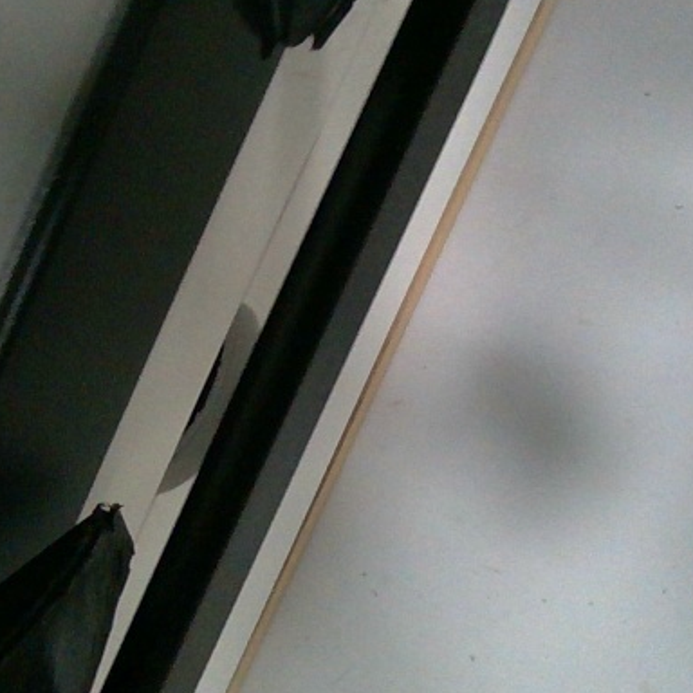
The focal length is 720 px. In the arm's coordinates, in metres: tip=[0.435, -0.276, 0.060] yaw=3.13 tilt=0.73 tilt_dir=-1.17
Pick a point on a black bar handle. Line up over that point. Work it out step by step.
Black bar handle: at (296, 374)
Spot straight below the gripper: (508, 489)
Error right in the picture ≈ -0.005 m
Error up in the picture ≈ 0.017 m
Picture right, in the arm's axes = (cos(yaw), sin(yaw)) = (cos(3.13), sin(3.13)) = (-1.000, 0.012)
Picture up, in the arm's axes = (-sin(yaw), cos(yaw)) = (-0.012, -1.000)
Move = error right · picture right + error up · picture up = -0.005 · (-1.000, 0.012) + 0.017 · (-0.012, -1.000) = (0.005, -0.017) m
Target = tip + move = (0.435, -0.276) + (0.005, -0.017) = (0.440, -0.293) m
Distance to move = √(0.005² + (-0.017)²) = 0.018 m
Lined up to begin with (within 0.02 m)? 0.018 < 0.02, so yes
